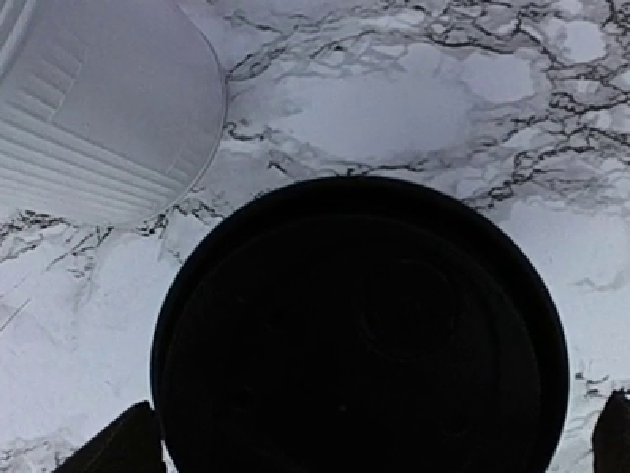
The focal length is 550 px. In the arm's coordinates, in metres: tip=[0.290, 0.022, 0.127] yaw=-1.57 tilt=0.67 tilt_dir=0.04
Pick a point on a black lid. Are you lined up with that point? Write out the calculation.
Black lid: at (360, 366)
Spot straight below the gripper: (380, 436)
Error right in the image ~ -0.004 m
Error up in the image ~ 0.015 m
Image right, in the arm's axes = (cos(yaw), sin(yaw)) = (cos(-1.57), sin(-1.57)) = (0.001, -1.000)
Image up, in the arm's axes = (-sin(yaw), cos(yaw)) = (1.000, 0.001)
Move = error right * image right + error up * image up = -0.004 * (0.001, -1.000) + 0.015 * (1.000, 0.001) = (0.015, 0.004) m
New position = tip + move = (0.290, 0.022) + (0.015, 0.004) = (0.305, 0.026) m
Distance to move = sqrt(0.015**2 + 0.004**2) = 0.016 m
Lined up (within 0.02 m)? 0.016 < 0.02, so yes
